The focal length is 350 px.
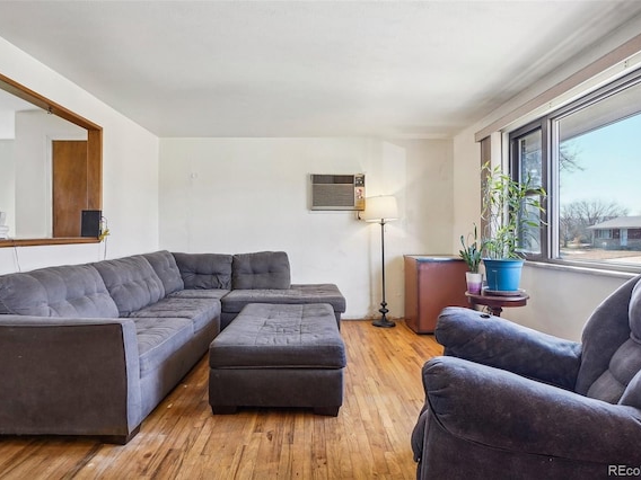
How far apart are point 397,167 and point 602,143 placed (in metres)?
2.26

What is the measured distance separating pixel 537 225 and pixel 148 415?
2829 millimetres

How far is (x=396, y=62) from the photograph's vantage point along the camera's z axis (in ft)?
7.84

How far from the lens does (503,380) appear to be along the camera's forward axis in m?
0.90

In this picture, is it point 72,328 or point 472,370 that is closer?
point 472,370

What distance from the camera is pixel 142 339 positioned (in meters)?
2.05

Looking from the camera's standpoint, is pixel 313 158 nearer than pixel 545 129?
No

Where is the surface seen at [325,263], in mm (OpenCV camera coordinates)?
(63, 282, 4312)

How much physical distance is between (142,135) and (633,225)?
14.2 ft

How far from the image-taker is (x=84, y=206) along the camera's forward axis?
3.12 metres

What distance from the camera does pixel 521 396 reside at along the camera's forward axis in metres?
0.86

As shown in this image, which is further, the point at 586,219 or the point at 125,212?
the point at 125,212

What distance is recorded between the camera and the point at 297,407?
2.08m

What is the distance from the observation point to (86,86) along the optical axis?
9.22 ft

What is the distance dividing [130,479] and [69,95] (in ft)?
8.84

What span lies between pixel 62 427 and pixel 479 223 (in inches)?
144

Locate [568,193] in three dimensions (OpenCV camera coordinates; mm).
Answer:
(1817, -343, 2595)

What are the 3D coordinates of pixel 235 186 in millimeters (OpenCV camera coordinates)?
(-1035, -652, 4309)

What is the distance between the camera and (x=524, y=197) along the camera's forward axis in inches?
103

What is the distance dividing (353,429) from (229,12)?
2305mm

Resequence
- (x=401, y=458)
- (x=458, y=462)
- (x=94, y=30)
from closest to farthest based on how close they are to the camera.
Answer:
(x=458, y=462) < (x=401, y=458) < (x=94, y=30)

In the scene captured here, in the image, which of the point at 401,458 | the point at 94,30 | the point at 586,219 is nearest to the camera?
the point at 401,458

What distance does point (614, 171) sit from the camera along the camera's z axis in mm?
2183
